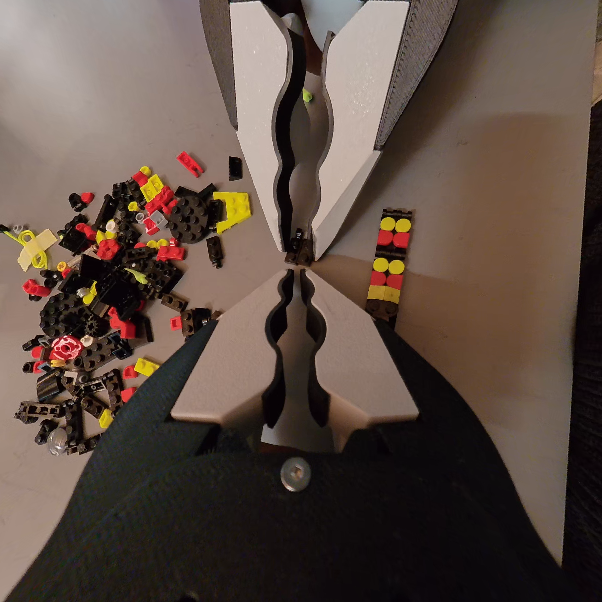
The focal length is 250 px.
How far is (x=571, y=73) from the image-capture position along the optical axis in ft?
0.489

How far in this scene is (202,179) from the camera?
0.183 m

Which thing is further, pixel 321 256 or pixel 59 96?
pixel 59 96

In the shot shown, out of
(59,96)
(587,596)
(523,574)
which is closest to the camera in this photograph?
(523,574)

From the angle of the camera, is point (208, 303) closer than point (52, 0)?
Yes

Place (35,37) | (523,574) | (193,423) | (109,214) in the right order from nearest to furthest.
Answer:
(523,574) → (193,423) → (109,214) → (35,37)

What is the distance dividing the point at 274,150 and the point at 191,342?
0.304 ft

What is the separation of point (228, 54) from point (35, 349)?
0.215m

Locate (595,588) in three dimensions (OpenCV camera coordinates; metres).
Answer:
(0.115, 0.113, 0.100)

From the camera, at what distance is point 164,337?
0.162m

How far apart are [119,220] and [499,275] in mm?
245

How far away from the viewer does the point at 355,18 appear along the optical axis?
3.37 inches

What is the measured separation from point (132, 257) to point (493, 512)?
211 mm

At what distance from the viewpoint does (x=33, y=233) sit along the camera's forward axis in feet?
0.660

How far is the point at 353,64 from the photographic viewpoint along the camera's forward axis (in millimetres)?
92

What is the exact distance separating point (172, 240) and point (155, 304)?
4.5cm

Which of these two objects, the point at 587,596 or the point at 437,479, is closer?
the point at 437,479

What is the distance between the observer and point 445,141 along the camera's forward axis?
0.509ft

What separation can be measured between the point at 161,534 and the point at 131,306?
145 mm

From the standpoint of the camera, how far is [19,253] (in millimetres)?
200

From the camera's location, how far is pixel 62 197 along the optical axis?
0.668 ft

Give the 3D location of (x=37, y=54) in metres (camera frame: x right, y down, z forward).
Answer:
(-0.259, -0.243, 0.250)

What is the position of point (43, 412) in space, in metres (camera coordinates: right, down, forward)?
(-0.164, 0.071, 0.161)
